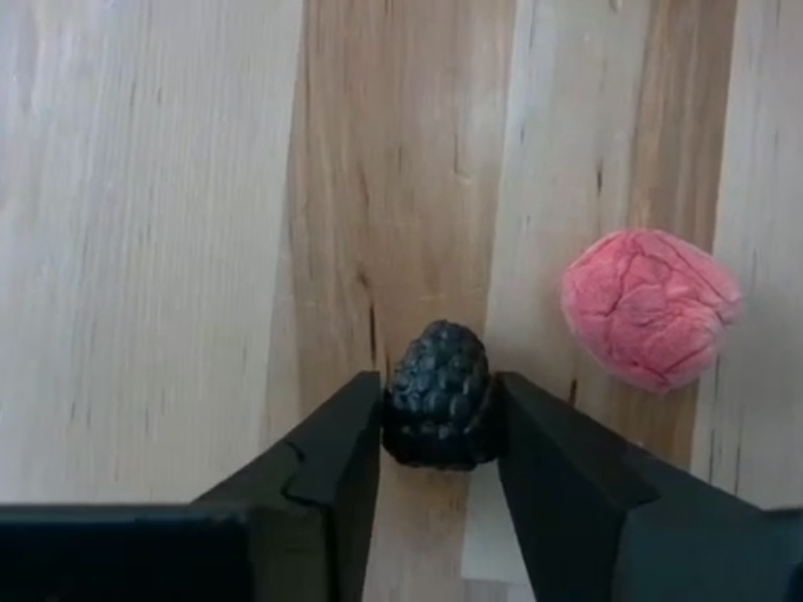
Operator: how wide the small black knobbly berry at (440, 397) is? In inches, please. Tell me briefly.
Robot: The width of the small black knobbly berry at (440, 397) is 0.8 in.
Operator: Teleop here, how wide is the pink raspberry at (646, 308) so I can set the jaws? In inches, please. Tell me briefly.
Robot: The span of the pink raspberry at (646, 308) from edge to edge is 1.1 in.
